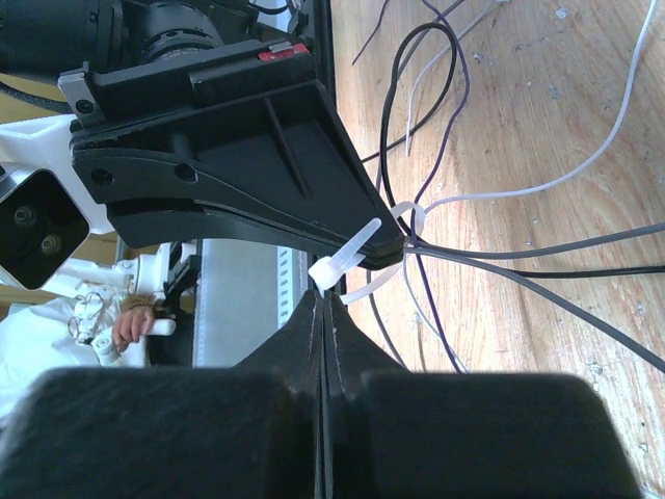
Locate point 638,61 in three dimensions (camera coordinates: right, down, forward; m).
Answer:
(0.125, -0.079, 0.167)

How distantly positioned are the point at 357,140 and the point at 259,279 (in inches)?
9.22

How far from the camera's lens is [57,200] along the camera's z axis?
0.590ft

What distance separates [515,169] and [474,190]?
0.028 metres

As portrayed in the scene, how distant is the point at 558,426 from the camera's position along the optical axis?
3.1cm

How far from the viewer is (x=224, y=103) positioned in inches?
6.35

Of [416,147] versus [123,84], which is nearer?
[123,84]

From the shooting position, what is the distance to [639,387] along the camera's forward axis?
154mm

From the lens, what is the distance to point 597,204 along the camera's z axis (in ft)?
0.572

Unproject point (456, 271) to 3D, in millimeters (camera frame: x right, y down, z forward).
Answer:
(72, 12, 240)

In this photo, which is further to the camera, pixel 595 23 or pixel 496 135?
pixel 496 135

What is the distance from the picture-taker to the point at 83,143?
0.148 m

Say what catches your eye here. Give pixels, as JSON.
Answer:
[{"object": "zip tie", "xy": [342, 265]}, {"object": "wires", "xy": [499, 255]}]

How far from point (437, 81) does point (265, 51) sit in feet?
0.483

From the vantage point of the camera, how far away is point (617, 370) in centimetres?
16.0

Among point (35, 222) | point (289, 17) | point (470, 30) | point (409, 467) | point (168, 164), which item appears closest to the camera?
point (409, 467)

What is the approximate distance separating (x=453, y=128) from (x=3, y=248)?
0.788ft

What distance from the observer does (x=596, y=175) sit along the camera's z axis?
17.6 centimetres
